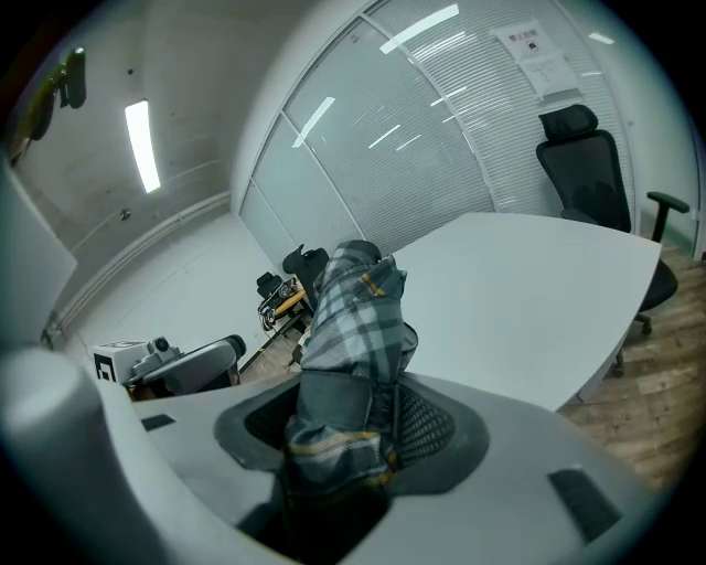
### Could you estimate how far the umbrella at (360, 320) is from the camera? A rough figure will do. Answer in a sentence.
It's 8 cm away.

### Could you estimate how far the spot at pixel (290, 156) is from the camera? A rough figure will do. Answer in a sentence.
It's 133 cm away.

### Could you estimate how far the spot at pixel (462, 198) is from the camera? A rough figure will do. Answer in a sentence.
It's 90 cm away.

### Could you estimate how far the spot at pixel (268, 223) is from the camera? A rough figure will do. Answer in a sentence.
It's 220 cm away.

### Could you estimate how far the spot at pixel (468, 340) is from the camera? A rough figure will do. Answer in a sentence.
It's 27 cm away.

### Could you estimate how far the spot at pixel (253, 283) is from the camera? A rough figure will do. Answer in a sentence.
It's 272 cm away.

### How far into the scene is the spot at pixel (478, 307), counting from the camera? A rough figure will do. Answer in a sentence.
The camera is 32 cm from the spot at pixel (478, 307).

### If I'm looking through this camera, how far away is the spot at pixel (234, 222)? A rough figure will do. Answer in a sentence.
I'd estimate 252 cm.

